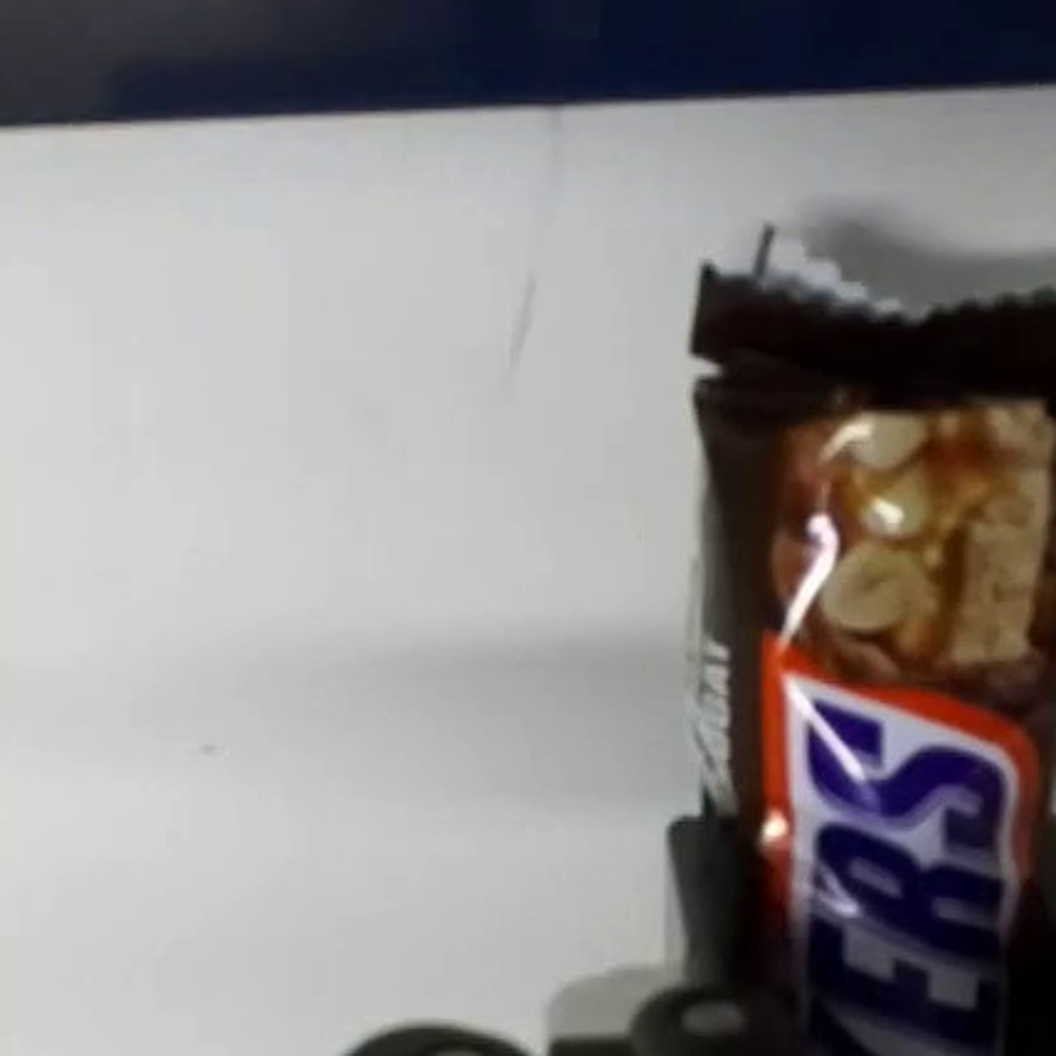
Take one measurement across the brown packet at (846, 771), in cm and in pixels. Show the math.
True size: about 2.9 cm
Opposite edges: (702, 756), (1048, 794)
Size in the image = sqrt((1048 - 702)^2 + (794 - 756)^2) = 348 px
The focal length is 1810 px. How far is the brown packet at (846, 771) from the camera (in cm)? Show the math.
Distance = focal length * true size / size in the image = 1810 * 2.9 / 348 = 15.1 cm
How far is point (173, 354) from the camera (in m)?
0.182
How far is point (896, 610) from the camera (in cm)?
14.3
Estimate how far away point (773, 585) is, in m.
0.146
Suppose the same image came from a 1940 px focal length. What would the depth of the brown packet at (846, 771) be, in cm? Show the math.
Distance = focal length * true size / size in the image = 1940 * 2.9 / 348 = 16.2 cm
